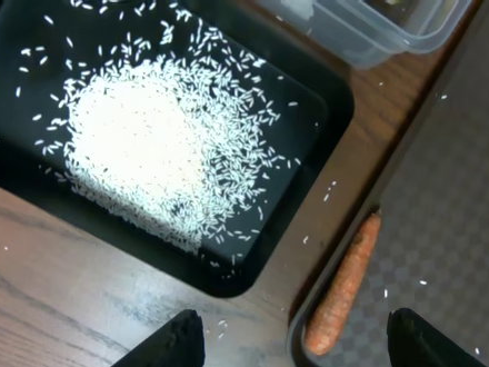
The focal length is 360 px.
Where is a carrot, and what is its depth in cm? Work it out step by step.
Position in the image: (328, 320)
Opposite edges: (312, 352), (379, 218)
Span in pixels = √((379 - 312)² + (352 - 218)²) = 150 px
True span ≈ 12.6 cm
Distance from the camera = focal length × true span / span in pixels = 360 × 12.6 / 150 = 30.2 cm
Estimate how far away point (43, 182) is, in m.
0.27
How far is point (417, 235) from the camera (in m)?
0.32
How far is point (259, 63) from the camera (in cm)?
29.0
